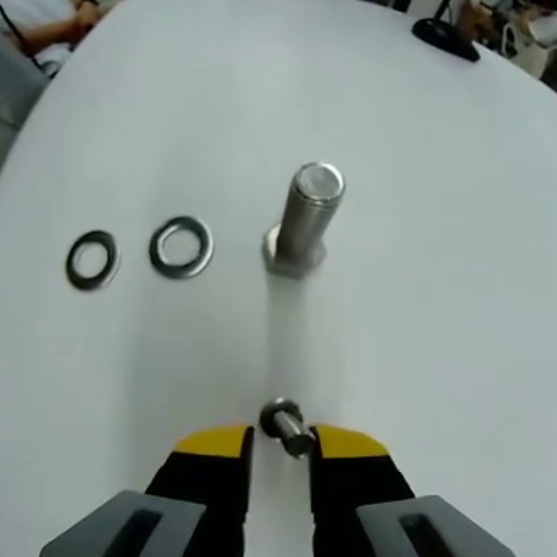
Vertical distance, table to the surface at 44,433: 0.0 centimeters.
